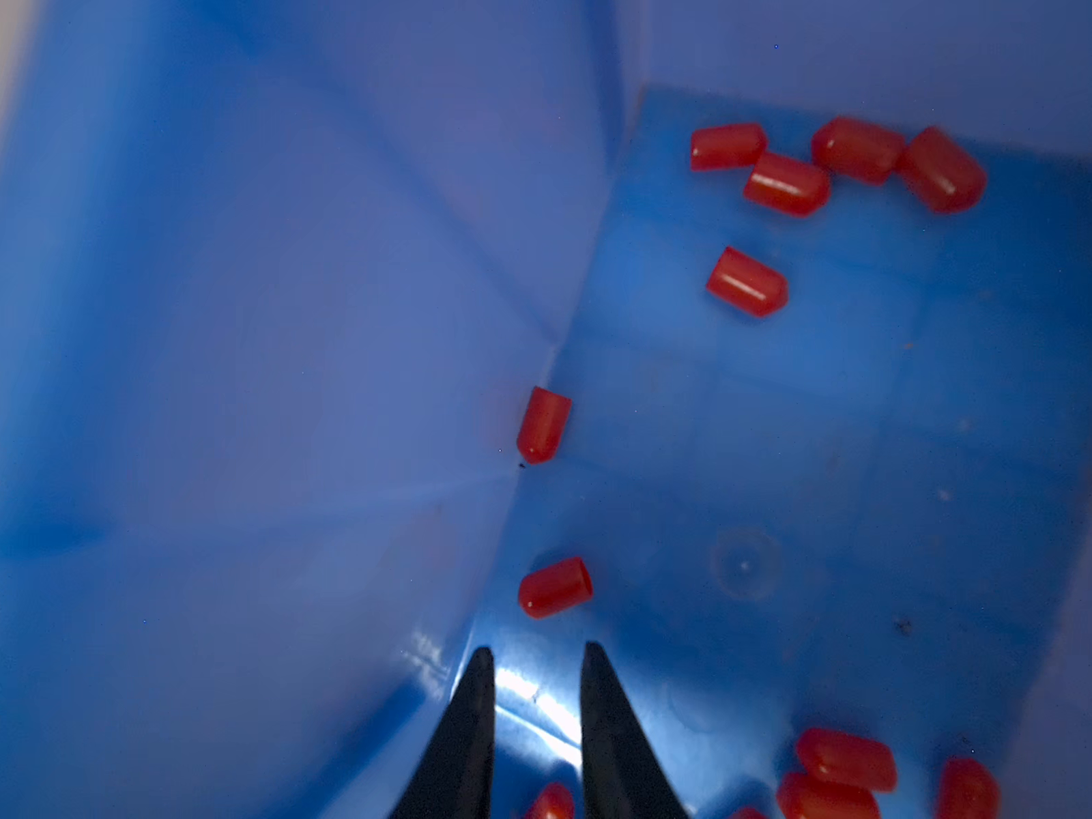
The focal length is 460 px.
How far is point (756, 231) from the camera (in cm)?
12.0
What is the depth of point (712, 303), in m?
0.123
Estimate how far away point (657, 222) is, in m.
0.127
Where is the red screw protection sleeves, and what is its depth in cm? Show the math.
Pixel: (557, 587)
Opposite edges: (518, 603), (589, 575)
Size in pixels = √((589 - 518)² + (603 - 575)²) = 76 px
Physical size ≈ 2.0 cm
Depth = focal length × physical size / size in pixels = 460 × 2.0 / 76 = 12.1 cm
